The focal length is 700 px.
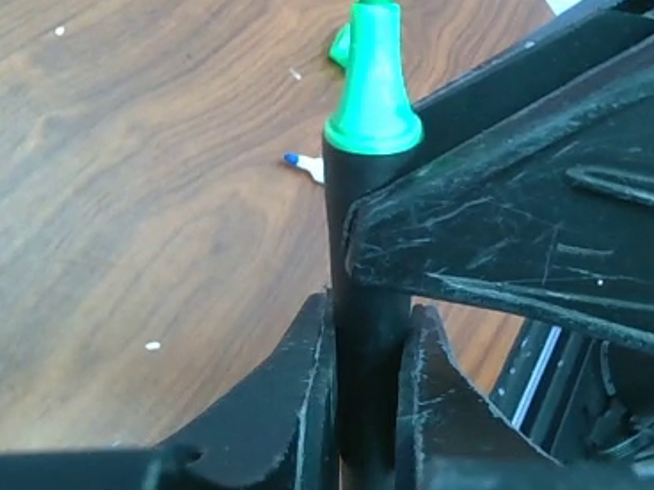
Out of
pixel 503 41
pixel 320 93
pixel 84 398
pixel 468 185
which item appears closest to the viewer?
pixel 468 185

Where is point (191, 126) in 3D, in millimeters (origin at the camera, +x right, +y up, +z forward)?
(-62, 55, 331)

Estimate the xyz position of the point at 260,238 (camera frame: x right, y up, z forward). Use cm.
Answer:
(-3.1, 0.3, 33.6)

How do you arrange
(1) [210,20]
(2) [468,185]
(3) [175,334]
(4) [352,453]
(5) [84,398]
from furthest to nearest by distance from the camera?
(1) [210,20] → (3) [175,334] → (5) [84,398] → (4) [352,453] → (2) [468,185]

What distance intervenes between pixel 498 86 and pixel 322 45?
294 millimetres

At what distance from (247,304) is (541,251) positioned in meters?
0.230

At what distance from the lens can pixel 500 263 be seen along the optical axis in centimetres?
10.7

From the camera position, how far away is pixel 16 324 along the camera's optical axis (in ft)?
0.880

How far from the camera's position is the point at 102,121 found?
0.307 m

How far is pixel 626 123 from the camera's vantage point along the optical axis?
0.314 ft

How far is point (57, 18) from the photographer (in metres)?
0.307

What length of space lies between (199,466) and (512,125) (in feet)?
0.208

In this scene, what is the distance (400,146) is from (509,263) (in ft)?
0.082

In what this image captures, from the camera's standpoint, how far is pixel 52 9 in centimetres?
30.7

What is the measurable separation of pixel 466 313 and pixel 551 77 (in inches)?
12.00

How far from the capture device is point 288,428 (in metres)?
0.089

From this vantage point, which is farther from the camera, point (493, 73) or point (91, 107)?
point (91, 107)

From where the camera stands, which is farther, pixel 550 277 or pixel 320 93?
pixel 320 93

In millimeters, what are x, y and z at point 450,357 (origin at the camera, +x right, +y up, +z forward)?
(21, -19, 114)

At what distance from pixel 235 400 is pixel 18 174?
0.219m

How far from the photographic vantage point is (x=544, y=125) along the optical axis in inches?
3.81

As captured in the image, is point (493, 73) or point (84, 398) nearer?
point (493, 73)

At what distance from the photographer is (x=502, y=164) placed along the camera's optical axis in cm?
9.9
